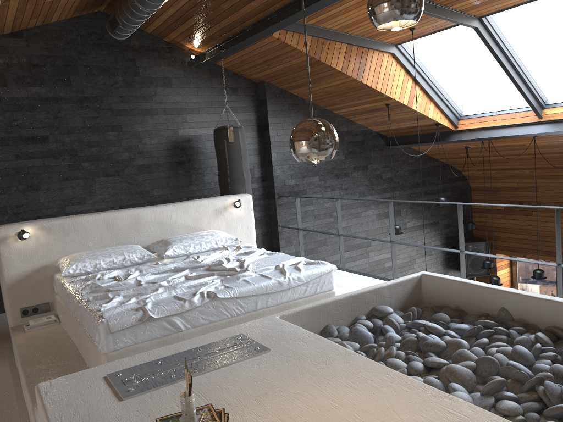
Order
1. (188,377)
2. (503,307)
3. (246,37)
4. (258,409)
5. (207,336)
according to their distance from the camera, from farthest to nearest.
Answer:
(246,37) → (503,307) → (207,336) → (258,409) → (188,377)

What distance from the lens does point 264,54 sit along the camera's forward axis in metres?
6.25

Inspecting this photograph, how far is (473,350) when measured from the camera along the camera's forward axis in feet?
8.35

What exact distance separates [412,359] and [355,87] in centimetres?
481

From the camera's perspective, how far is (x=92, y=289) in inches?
144

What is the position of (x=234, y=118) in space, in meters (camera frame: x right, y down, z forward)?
(-0.69, -1.35, 7.17)

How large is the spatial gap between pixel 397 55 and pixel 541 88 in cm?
187

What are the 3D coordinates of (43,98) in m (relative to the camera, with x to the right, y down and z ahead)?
(-2.80, -1.32, 5.75)

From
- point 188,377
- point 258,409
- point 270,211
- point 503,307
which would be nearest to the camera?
point 188,377

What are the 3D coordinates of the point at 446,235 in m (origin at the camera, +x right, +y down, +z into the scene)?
(3.22, 0.50, 9.53)

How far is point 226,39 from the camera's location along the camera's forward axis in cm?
603

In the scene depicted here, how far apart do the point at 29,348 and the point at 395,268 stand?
12.3 feet

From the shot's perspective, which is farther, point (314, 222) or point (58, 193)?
point (314, 222)

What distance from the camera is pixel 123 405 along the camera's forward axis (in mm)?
1950

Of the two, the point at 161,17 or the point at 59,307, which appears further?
the point at 161,17

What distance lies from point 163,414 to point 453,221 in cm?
869

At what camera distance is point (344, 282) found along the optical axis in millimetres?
5607

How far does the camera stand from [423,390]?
1.86m

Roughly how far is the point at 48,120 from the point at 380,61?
4.27 meters

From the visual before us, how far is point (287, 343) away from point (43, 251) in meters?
3.04

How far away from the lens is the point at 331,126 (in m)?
1.41

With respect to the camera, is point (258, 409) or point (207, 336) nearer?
point (258, 409)

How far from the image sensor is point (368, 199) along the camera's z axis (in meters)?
5.76
